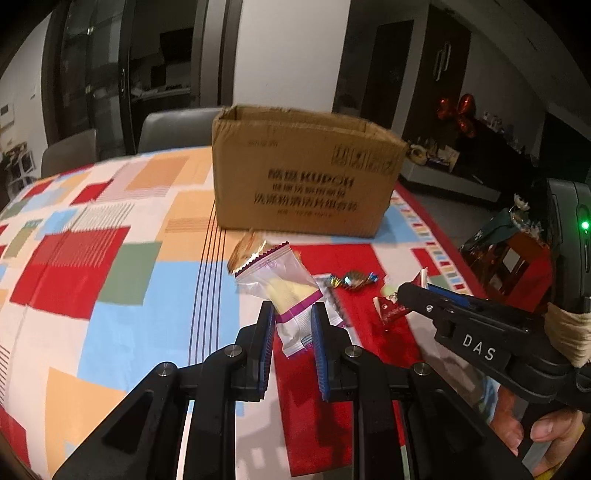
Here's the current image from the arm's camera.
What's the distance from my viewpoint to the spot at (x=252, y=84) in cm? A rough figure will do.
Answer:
102 cm
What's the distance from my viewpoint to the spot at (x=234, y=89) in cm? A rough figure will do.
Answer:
103 cm
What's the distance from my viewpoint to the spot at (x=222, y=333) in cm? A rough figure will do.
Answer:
20 cm
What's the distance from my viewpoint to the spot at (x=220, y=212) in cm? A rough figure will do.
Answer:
29 cm
